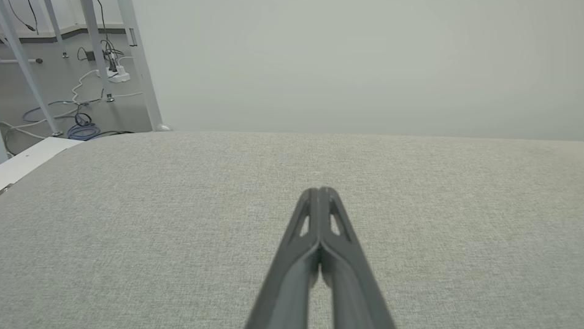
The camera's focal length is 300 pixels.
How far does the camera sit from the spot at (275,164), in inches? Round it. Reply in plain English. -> The estimated depth of the spot at (275,164) from the camera is 14 inches.
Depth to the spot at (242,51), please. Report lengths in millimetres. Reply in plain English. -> Along the camera's viewing axis, the spot at (242,51) is 622 millimetres out.
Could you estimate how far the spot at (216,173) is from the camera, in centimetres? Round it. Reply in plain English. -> The camera is separated from the spot at (216,173) by 35 centimetres.
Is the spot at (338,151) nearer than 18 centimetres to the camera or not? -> No
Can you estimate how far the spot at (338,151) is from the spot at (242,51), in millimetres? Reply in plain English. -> The spot at (338,151) lies at a distance from the spot at (242,51) of about 348 millimetres.
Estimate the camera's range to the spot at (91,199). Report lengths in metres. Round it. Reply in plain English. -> The spot at (91,199) sits 0.32 metres from the camera.
